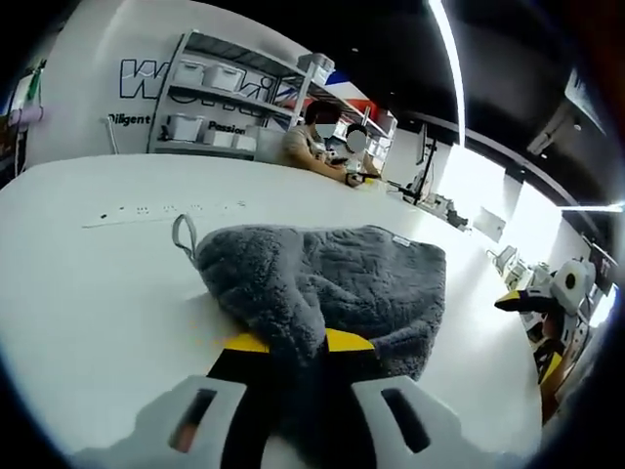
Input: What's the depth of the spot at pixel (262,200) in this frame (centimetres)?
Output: 41.4
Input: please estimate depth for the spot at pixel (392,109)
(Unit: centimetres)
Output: 439.1
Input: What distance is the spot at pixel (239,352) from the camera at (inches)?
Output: 3.2
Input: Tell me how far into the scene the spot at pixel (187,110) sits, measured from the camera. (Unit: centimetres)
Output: 177.5
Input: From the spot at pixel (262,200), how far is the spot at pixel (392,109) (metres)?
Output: 5.664
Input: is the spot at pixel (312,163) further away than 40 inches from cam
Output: Yes
